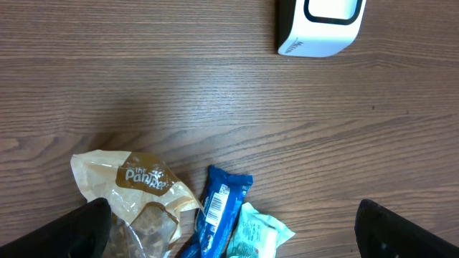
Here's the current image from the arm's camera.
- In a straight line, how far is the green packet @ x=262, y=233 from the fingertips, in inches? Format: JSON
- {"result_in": 8.5}
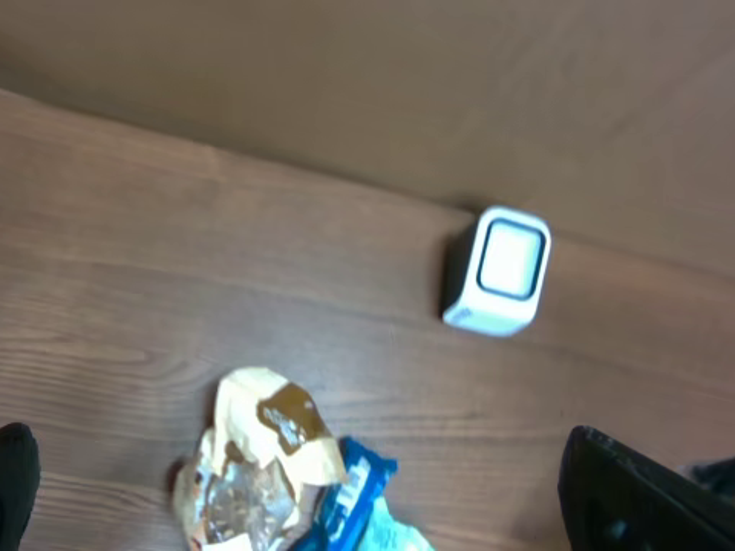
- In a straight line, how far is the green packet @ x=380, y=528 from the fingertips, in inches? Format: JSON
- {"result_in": 16.8}
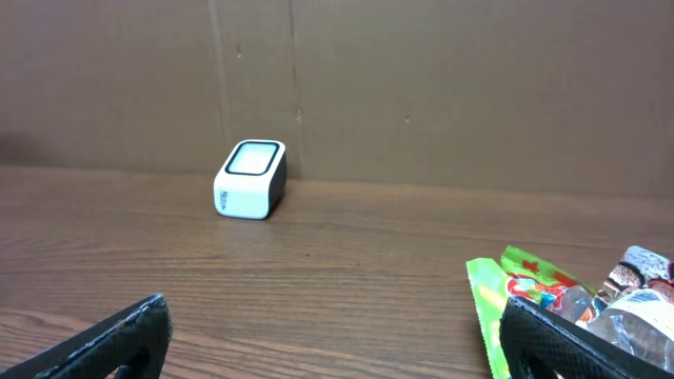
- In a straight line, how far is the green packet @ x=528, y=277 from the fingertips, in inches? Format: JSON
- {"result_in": 11.5}
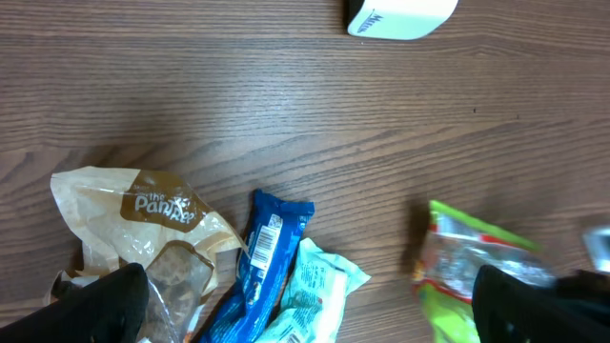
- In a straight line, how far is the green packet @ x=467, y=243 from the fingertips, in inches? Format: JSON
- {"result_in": 10.9}
